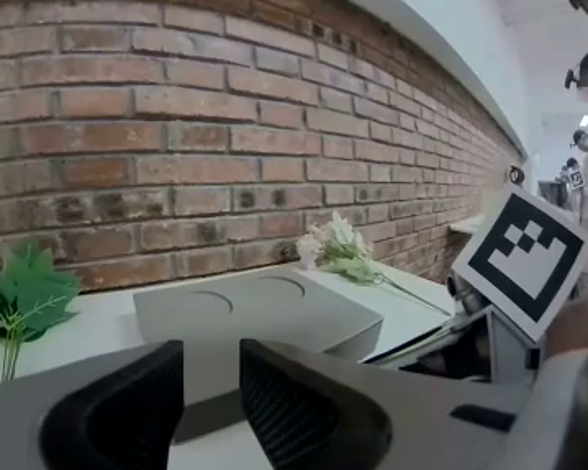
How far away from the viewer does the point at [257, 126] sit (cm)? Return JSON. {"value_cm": 47.0}
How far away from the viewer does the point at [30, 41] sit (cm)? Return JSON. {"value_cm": 17.1}
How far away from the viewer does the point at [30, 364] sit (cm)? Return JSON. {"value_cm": 14.9}
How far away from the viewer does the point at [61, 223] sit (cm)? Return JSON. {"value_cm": 27.0}
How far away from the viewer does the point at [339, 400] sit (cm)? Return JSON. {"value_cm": 6.2}
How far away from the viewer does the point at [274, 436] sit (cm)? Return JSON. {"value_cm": 8.0}
